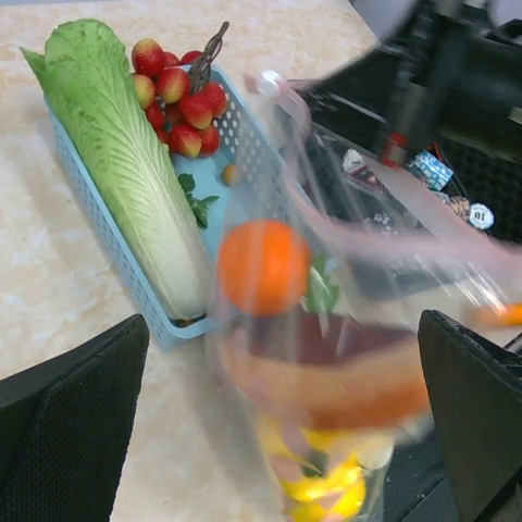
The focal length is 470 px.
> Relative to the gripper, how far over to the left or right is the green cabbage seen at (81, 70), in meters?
0.185 meters to the left
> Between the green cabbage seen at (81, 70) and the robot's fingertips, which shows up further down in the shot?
the robot's fingertips
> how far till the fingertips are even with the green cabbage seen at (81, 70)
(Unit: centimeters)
32.0 centimeters
